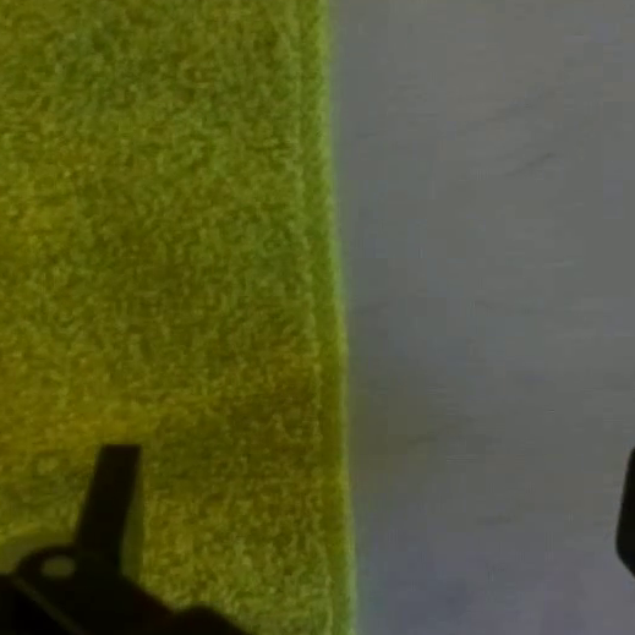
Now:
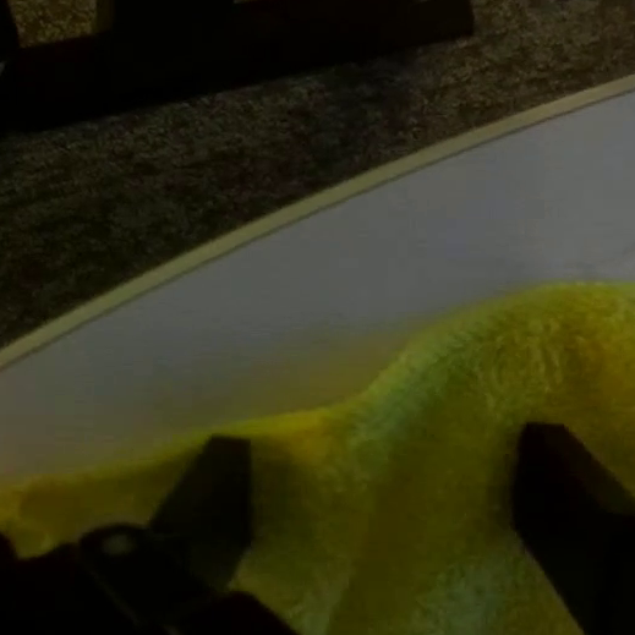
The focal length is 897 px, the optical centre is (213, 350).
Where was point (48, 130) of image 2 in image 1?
out of view
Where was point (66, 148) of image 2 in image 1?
out of view
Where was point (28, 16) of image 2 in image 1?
out of view
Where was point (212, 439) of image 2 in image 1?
on the gripper
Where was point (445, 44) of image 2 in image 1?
out of view
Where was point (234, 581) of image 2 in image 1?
on the gripper
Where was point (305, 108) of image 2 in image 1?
out of view
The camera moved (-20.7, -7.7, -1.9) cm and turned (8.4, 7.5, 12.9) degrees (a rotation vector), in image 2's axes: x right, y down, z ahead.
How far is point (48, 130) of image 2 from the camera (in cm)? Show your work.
Match in image 1: out of view, so can't triangulate
Estimated depth ≈ 83.8 cm
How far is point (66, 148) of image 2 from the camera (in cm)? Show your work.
Match in image 1: out of view, so can't triangulate
Estimated depth ≈ 84.8 cm
